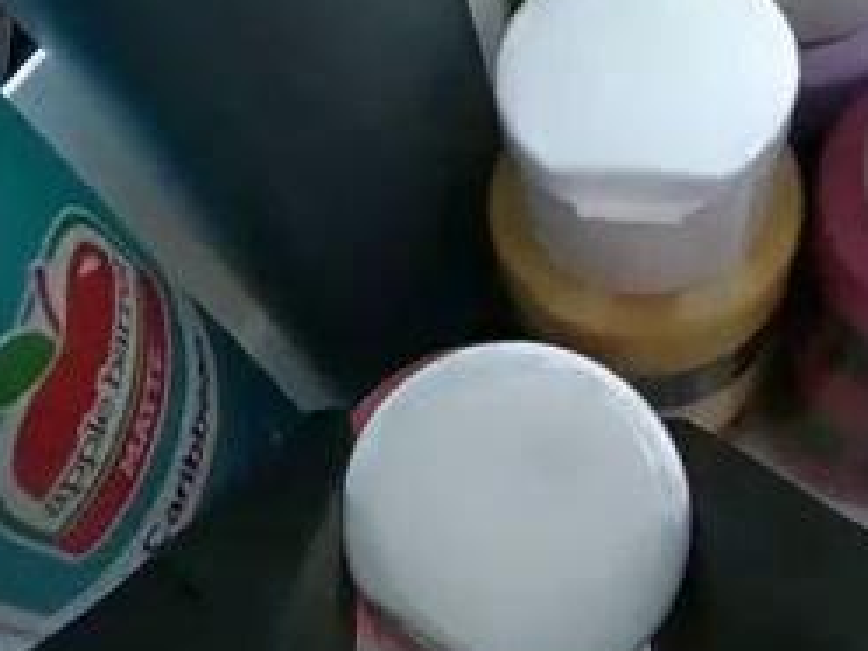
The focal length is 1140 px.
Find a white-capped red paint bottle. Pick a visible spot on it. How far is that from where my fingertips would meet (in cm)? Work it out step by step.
Where the fingertips would meet: pixel (496, 464), depth ≈ 11.0 cm
White-capped red paint bottle: pixel (512, 512), depth ≈ 8.6 cm
Ahead = object depth − fingertip depth = 8.6 − 11.0 = -2.4 cm
Right of the fingertips ≈ -0.1 cm
Down from the fingertips ≈ 0.0 cm
Distance = √(ahead² + right² + down²) = √((-2.4)² + (-0.1)² + 0.0²) = 2.4 cm
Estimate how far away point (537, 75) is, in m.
0.101
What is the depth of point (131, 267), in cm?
10.6
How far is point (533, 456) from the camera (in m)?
0.087
